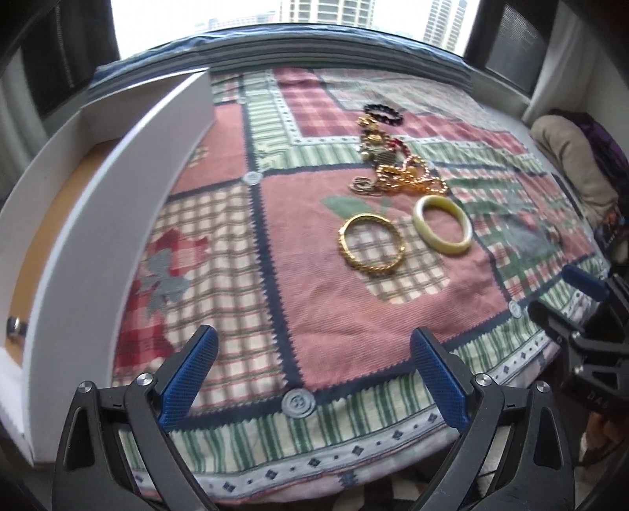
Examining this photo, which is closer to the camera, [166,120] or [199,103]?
[166,120]

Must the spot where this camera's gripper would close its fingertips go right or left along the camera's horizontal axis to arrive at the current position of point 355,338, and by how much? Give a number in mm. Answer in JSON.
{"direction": "right", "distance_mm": 34}

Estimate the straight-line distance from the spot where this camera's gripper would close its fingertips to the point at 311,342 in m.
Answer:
0.057

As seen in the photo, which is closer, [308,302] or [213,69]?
[308,302]

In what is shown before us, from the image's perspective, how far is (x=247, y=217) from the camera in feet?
0.786

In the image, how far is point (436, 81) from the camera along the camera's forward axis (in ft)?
1.755

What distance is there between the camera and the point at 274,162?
0.283m

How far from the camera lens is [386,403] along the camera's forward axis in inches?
6.22

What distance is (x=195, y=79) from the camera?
23.5 cm

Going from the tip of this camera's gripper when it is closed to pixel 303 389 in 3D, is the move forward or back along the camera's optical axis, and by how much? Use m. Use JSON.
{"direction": "forward", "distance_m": 0.027}

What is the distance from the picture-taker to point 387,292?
20.7 centimetres

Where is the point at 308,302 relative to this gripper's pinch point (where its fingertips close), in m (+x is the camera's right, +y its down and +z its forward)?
(-0.003, 0.000, 0.069)

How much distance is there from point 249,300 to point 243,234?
69mm

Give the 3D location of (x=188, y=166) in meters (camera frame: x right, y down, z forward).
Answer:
(-0.167, -0.127, 0.279)

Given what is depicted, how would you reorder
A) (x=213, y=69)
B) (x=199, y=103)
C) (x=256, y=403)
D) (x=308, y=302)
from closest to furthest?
(x=256, y=403) < (x=308, y=302) < (x=199, y=103) < (x=213, y=69)

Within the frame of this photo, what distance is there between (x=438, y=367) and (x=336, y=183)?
0.236m

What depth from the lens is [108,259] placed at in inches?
6.11

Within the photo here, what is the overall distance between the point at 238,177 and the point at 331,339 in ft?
0.687

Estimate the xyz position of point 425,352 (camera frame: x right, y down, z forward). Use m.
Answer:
(0.051, 0.041, 0.095)

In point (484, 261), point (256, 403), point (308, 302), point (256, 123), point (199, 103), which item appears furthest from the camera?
point (256, 123)

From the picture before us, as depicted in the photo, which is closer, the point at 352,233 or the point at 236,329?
the point at 236,329

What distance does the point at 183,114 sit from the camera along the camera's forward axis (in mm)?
237

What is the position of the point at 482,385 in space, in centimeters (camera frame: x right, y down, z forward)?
(5.9, 4.4, 6.1)

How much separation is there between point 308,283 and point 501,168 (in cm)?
45.5

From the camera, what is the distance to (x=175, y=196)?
0.251 m

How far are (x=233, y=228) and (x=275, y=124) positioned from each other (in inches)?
8.23
